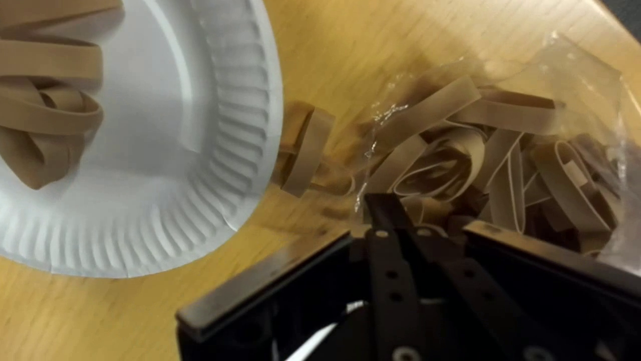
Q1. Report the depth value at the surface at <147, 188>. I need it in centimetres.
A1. 20.6 cm

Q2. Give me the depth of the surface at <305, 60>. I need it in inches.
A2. 7.5 in

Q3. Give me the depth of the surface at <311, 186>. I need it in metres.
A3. 0.229 m

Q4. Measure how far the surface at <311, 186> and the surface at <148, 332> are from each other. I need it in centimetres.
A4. 18.4 cm

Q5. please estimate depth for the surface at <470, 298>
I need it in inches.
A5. 3.7 in

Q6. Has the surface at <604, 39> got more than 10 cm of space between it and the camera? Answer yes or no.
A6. yes

